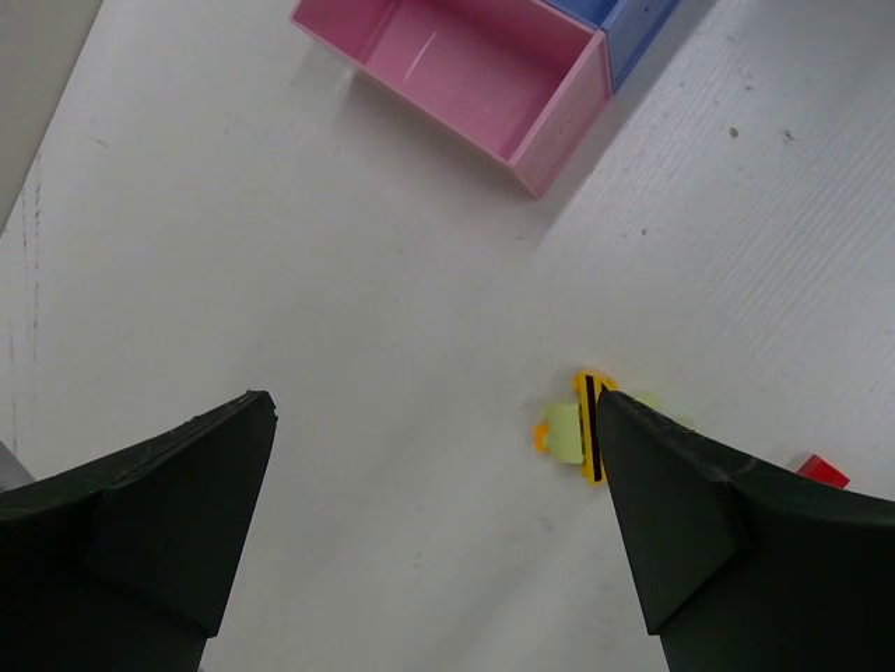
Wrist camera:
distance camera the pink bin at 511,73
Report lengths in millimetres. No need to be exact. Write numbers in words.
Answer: Three hundred thirty-nine millimetres.
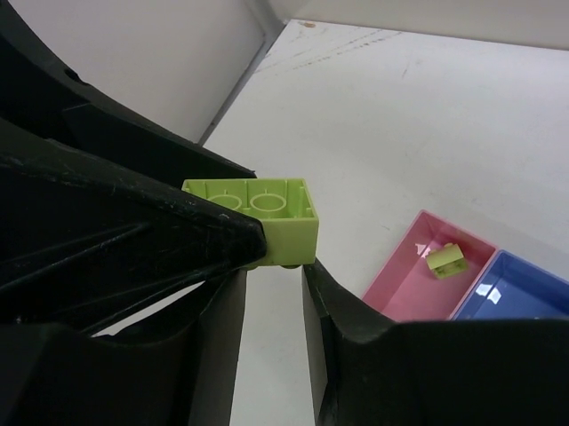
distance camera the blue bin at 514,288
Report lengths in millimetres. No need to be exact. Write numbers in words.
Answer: Three hundred twenty-five millimetres.
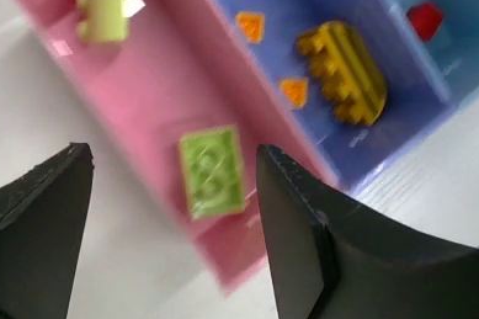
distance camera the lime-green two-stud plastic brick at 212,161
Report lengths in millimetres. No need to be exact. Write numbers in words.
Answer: Two hundred seventy millimetres.
